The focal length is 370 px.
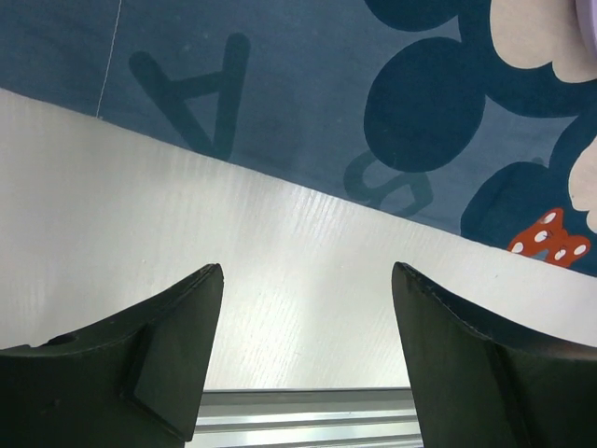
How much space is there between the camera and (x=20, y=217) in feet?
0.577

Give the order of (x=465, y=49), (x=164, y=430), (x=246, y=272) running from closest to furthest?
(x=164, y=430)
(x=465, y=49)
(x=246, y=272)

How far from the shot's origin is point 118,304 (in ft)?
0.698

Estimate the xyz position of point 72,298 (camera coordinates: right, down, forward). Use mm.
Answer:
(-130, 41, 203)

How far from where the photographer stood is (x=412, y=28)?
0.176 m

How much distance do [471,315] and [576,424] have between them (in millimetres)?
38

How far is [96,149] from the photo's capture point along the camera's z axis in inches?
6.67

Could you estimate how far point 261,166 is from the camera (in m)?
0.192

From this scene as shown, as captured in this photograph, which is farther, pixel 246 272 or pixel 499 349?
pixel 246 272

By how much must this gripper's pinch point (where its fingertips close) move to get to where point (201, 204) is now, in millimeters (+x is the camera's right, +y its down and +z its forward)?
(-55, -30, 46)

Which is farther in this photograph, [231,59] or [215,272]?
[231,59]

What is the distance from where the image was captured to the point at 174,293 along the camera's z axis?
10.6cm

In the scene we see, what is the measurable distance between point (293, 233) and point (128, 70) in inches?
4.64

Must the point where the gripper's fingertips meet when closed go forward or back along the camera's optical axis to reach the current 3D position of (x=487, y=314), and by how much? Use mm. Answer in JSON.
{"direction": "back", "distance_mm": 58}

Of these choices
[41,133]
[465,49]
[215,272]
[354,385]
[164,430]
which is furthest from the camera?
[354,385]

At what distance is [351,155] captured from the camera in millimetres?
201

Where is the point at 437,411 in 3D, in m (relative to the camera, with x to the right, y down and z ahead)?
(0.036, 0.050, 0.097)

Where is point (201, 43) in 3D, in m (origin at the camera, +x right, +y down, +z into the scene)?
(-0.044, -0.079, 0.158)

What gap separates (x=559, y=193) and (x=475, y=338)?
23.3cm

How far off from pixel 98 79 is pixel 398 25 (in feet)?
0.458

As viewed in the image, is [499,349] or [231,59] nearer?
[499,349]

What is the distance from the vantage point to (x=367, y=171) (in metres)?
0.208

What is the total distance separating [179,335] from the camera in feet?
0.329

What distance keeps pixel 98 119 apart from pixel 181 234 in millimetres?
70

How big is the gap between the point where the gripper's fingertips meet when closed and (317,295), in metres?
0.102

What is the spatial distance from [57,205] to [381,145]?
17.0 cm

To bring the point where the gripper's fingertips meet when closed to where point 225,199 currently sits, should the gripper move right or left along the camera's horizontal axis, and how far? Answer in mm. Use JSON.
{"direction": "left", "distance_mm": 43}
